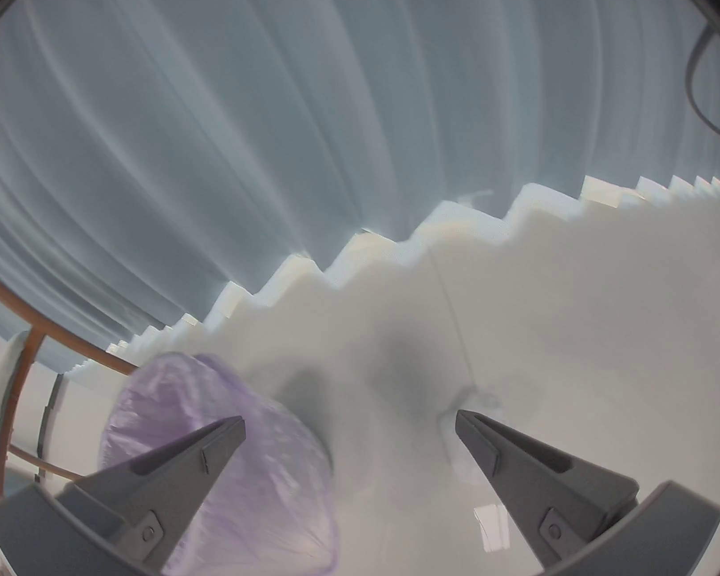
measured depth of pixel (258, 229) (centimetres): 48.1
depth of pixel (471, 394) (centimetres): 28.5
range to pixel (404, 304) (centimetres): 41.8
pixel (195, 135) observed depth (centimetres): 32.0
